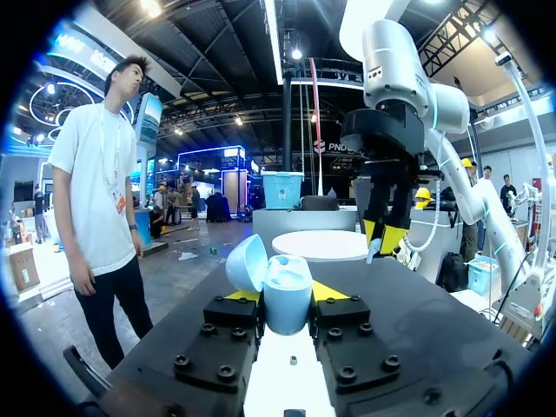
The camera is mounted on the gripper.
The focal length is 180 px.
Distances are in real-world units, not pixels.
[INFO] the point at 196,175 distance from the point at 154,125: 349 centimeters
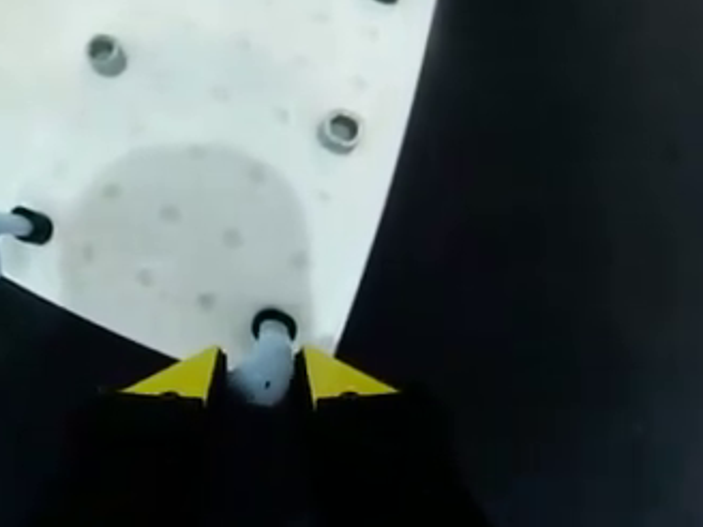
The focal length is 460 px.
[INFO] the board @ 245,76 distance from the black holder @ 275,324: 8 centimeters
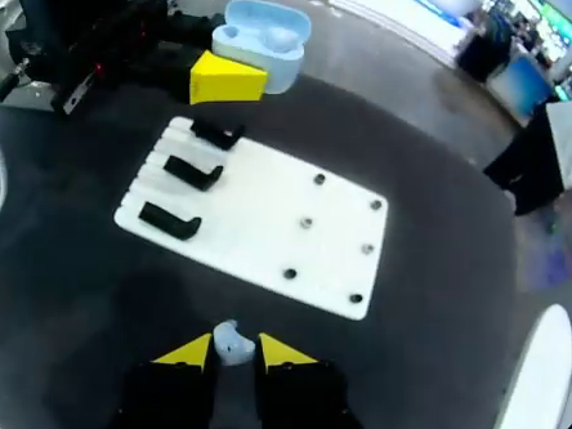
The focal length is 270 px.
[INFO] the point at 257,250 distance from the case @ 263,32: 21 centimeters
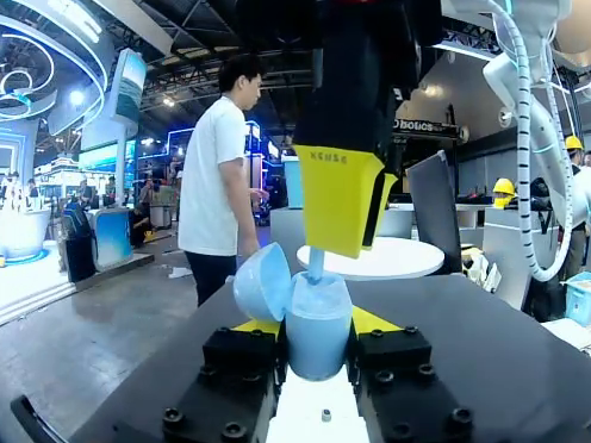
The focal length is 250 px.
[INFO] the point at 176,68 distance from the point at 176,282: 525 centimeters
